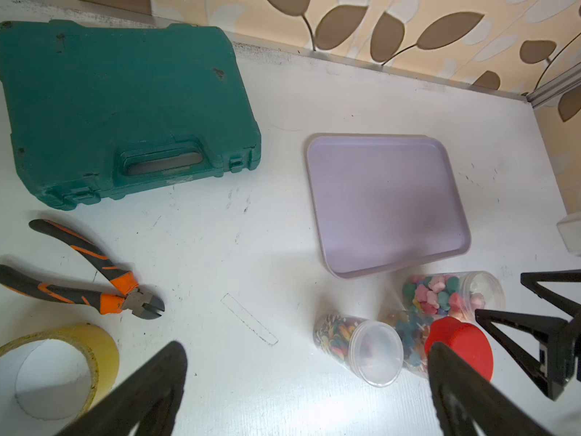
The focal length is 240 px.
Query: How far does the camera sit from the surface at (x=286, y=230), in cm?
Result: Its depth is about 36.0 centimeters.
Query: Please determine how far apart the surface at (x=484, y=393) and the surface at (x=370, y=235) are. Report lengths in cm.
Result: Looks like 33.7 centimeters.
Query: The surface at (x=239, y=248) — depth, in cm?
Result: 33.8 centimeters or so.
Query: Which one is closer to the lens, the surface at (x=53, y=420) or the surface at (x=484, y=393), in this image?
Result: Should be the surface at (x=484, y=393).
